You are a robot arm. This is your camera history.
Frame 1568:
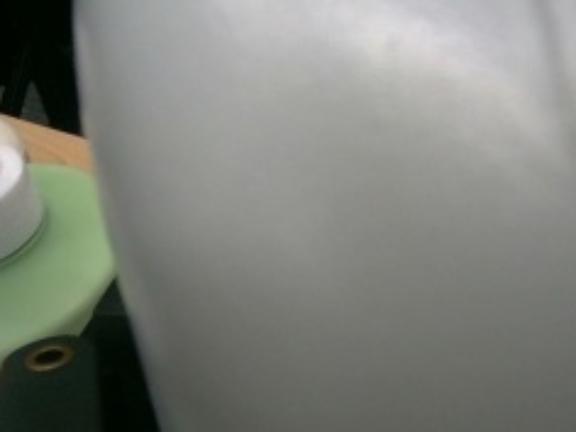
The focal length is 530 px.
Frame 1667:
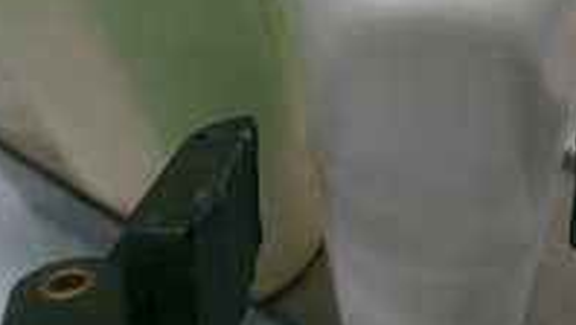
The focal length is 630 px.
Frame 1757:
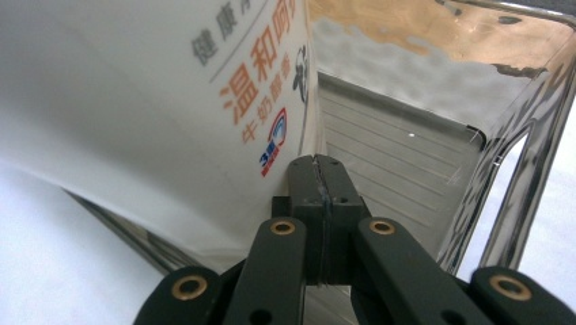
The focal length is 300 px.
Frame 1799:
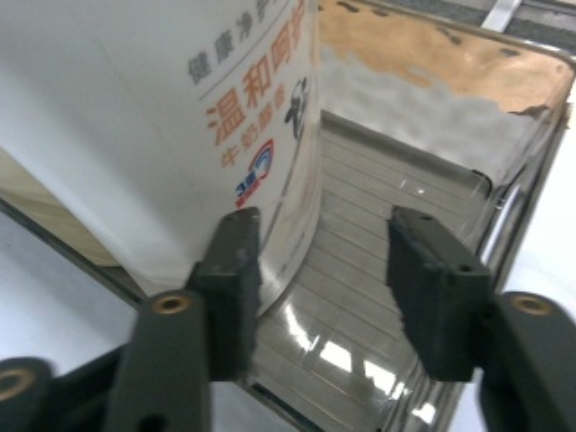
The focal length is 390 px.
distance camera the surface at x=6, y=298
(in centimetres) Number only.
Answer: 19.2
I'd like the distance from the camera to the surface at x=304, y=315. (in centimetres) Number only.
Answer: 17.5
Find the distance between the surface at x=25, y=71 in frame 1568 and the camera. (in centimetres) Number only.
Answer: 138.8
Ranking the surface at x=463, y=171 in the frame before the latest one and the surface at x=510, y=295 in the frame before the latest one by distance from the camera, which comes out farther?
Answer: surface at x=463, y=171 in the frame before the latest one
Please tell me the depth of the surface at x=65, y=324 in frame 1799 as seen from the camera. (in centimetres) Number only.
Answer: 18.2
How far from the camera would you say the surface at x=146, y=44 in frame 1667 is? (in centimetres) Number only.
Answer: 14.6
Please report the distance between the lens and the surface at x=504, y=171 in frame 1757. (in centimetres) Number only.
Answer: 16.2
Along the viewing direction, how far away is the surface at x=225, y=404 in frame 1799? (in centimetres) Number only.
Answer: 16.0
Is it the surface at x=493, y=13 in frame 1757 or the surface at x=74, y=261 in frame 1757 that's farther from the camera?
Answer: surface at x=74, y=261 in frame 1757
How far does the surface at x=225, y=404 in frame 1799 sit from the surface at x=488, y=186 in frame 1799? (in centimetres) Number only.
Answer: 16.4
